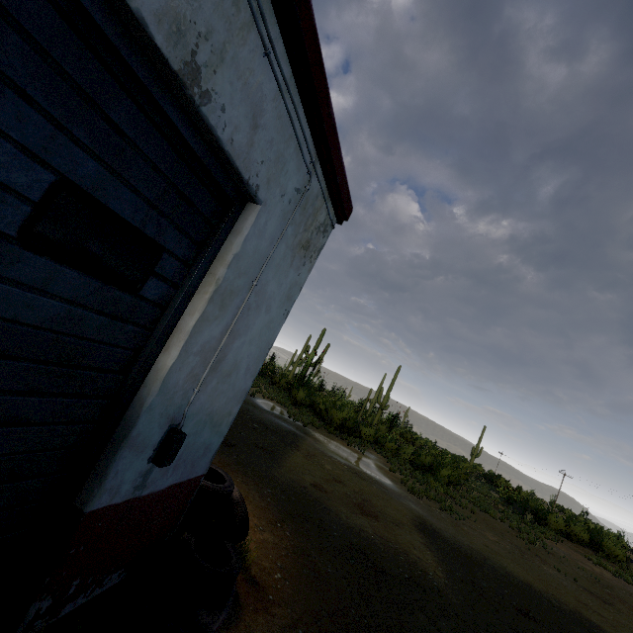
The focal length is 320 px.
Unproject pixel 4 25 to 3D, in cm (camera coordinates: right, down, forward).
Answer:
(-105, -98, 107)

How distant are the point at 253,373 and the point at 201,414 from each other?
74cm

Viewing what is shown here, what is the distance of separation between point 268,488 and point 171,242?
6.13 meters

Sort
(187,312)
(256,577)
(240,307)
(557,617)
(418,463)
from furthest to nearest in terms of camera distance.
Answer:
1. (418,463)
2. (557,617)
3. (256,577)
4. (240,307)
5. (187,312)

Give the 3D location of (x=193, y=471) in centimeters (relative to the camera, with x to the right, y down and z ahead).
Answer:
(-119, 150, 306)

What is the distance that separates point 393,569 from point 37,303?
6928mm

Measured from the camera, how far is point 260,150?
85.2 inches

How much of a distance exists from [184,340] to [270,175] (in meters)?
1.36

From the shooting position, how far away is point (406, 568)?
6086 mm

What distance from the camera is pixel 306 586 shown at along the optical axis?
4.07m

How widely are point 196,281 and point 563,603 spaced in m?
13.5

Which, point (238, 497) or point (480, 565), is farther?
point (480, 565)

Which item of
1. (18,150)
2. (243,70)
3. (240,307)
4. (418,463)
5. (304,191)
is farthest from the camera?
(418,463)

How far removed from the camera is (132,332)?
2.01m

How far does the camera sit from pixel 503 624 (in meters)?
5.93

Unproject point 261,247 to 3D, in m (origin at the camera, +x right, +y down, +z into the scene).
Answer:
(-0.45, -0.57, 2.62)

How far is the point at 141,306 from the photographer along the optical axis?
2000mm

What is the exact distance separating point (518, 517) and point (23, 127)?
28.2 meters

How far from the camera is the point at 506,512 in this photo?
2217 centimetres

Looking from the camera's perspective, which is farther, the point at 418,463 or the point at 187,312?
the point at 418,463

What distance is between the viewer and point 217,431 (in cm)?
318

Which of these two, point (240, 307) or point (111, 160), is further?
point (240, 307)

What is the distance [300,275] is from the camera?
3.49 metres
